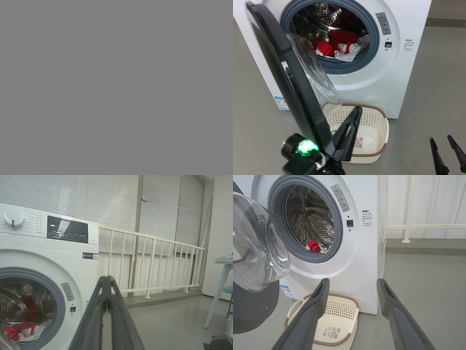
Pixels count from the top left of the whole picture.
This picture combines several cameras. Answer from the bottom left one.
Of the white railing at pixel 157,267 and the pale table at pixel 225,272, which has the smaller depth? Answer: The pale table
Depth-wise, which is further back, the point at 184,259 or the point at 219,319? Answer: The point at 184,259
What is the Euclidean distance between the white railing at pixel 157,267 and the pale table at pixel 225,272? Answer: 0.97 meters
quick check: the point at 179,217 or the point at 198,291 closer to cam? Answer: The point at 179,217
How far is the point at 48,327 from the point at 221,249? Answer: 3.25 meters
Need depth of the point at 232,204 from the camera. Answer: 2.39 meters
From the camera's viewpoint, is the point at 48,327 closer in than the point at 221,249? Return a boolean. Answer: True
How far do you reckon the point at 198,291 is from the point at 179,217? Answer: 1.67 meters
